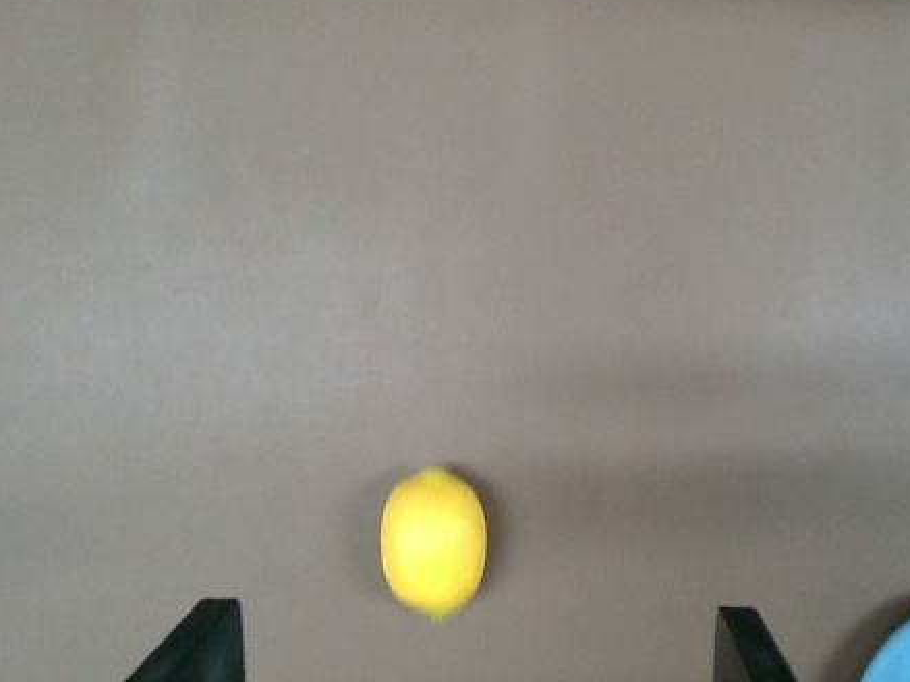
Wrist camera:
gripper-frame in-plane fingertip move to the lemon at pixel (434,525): 46 millimetres to the left, 68 millimetres down.
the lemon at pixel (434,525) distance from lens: 460 millimetres.
